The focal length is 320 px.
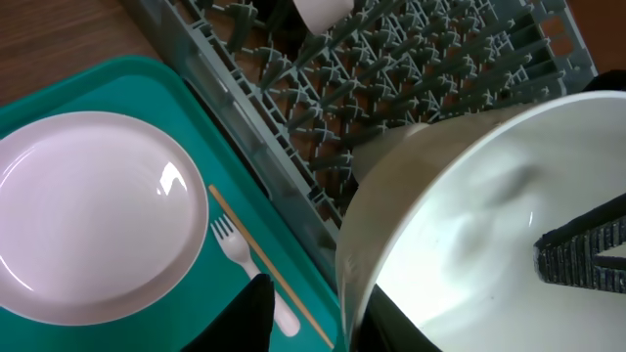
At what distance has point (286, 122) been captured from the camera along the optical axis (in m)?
0.359

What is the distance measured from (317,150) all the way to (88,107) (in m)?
0.233

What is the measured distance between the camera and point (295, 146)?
0.374m

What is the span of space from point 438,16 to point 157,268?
483mm

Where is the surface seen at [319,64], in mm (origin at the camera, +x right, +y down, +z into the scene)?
(7, -137, 387)

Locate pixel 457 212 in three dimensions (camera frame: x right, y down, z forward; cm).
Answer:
(6.0, 1.5, 13.3)

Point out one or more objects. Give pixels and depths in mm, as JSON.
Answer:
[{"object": "bowl", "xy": [489, 215], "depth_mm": 136}]

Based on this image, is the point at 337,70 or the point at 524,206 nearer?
the point at 524,206

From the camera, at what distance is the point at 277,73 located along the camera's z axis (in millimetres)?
306

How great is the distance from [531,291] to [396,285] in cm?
5.8

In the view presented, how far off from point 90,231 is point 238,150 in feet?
0.508

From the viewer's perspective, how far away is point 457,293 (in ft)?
0.465

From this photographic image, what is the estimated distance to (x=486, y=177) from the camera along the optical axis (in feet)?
0.411

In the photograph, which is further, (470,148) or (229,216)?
(229,216)

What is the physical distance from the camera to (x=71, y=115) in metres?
0.277

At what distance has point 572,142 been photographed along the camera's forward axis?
108mm

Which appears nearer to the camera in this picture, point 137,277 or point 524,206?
point 524,206

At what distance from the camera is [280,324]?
35.1 cm
